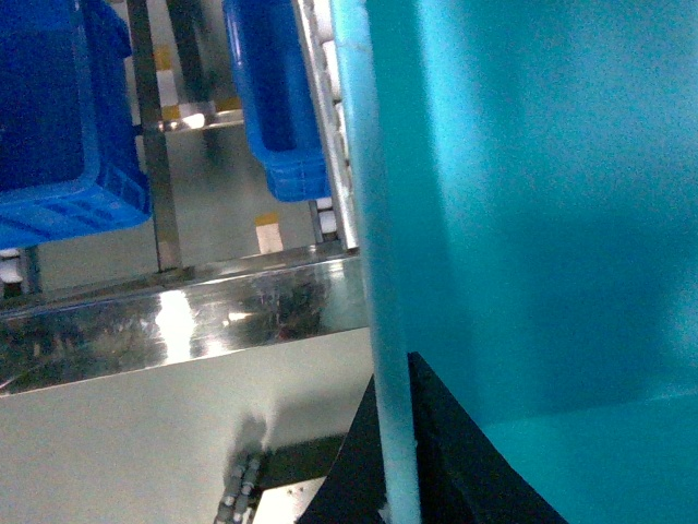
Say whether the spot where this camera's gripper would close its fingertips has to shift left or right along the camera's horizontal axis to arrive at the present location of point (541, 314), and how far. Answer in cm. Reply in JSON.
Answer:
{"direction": "right", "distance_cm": 5.8}

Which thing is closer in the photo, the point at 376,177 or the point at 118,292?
the point at 376,177

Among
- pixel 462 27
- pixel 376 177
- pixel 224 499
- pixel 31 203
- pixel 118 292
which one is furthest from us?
pixel 224 499

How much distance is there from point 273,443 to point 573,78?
105.5 cm

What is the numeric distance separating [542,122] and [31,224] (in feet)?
1.851

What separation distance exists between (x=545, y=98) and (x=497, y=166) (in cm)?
3.0

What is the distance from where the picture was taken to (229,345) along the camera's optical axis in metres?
0.213

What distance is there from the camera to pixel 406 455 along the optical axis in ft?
0.237

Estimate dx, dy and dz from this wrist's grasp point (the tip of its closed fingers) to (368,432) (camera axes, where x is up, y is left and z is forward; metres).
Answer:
(-0.004, 0.007, -0.029)

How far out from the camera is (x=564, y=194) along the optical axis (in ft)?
0.527

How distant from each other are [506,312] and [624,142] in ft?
0.255

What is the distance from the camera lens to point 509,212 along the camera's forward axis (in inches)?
6.26

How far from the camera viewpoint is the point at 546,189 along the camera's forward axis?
160 millimetres

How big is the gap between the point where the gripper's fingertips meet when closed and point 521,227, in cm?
8.7

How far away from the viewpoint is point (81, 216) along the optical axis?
0.541 meters

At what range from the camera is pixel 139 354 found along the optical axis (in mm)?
209

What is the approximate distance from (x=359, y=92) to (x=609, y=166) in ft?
0.454

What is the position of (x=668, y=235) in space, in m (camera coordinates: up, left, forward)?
(0.014, -0.118, 0.166)

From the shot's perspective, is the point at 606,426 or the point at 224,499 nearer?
the point at 606,426

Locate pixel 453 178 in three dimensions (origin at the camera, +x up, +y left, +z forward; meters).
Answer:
(0.033, -0.034, 0.156)

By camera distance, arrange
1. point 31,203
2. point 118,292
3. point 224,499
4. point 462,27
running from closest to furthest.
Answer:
point 462,27
point 118,292
point 31,203
point 224,499

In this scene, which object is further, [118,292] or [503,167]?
[118,292]

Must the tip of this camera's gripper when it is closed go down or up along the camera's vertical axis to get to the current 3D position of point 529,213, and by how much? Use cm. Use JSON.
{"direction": "up", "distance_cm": 4.4}

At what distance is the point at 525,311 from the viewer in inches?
6.26

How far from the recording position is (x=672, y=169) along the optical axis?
16.6 centimetres

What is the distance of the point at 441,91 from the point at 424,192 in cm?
3.6

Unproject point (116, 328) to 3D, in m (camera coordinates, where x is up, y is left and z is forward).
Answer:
(-0.027, 0.114, 0.209)
